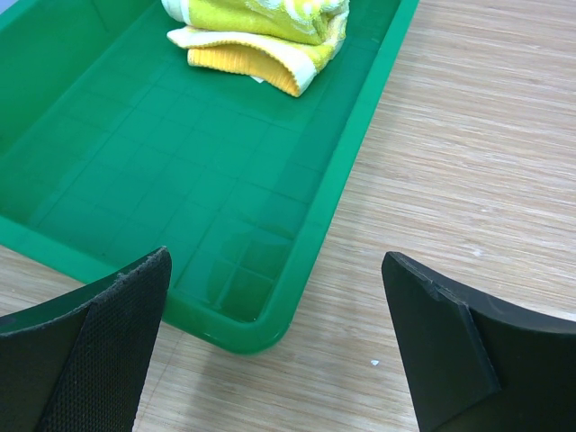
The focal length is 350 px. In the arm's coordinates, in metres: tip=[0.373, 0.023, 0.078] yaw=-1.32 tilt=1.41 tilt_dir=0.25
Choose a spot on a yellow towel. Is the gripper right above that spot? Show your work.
Yellow towel: at (253, 38)
Spot straight below the gripper: (281, 271)
Gap right in the image ~ -0.021 m
Gap up in the image ~ 0.187 m
Image right, in the arm's axes = (cos(yaw), sin(yaw)) = (cos(-1.32), sin(-1.32)) = (0.248, -0.969)
Image up, in the arm's axes = (-sin(yaw), cos(yaw)) = (0.969, 0.248)
Move = gap right * image right + gap up * image up = -0.021 * (0.248, -0.969) + 0.187 * (0.969, 0.248) = (0.176, 0.067) m
New position = tip + move = (0.373, 0.023) + (0.176, 0.067) = (0.549, 0.090) m
Length of the move = sqrt(0.176**2 + 0.067**2) = 0.188 m
Lined up (within 0.02 m)? 0.188 >= 0.02, so no
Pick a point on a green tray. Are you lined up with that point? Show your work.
Green tray: at (135, 152)
Spot straight below the gripper: (281, 271)
Gap right in the image ~ -0.105 m
Gap up in the image ~ 0.107 m
Image right, in the arm's axes = (cos(yaw), sin(yaw)) = (cos(-1.32), sin(-1.32)) = (0.248, -0.969)
Image up, in the arm's axes = (-sin(yaw), cos(yaw)) = (0.969, 0.248)
Move = gap right * image right + gap up * image up = -0.105 * (0.248, -0.969) + 0.107 * (0.969, 0.248) = (0.078, 0.128) m
New position = tip + move = (0.373, 0.023) + (0.078, 0.128) = (0.451, 0.151) m
Length of the move = sqrt(0.078**2 + 0.128**2) = 0.150 m
Lined up (within 0.02 m)? 0.150 >= 0.02, so no
